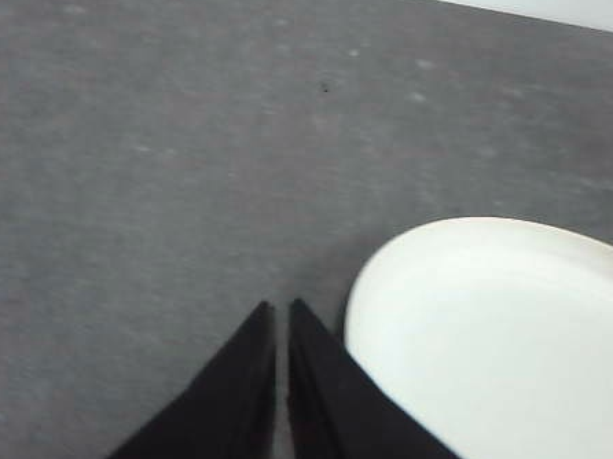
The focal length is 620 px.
Compared with the jaws, the white plate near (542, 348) is off to the right.
The up/down offset of the white plate from the tool axis, in the gripper frame, is 10.7 centimetres down.
The gripper's remaining advance to be level with the white plate is 13.6 centimetres.
